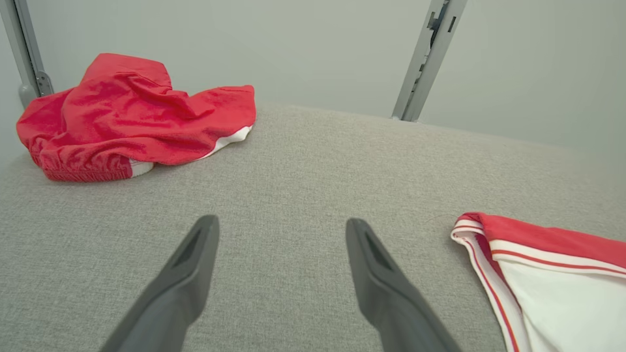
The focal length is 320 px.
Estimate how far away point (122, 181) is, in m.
0.30
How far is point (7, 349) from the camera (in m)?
0.19
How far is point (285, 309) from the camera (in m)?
0.22
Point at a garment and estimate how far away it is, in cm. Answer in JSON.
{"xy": [114, 125], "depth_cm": 30.9}
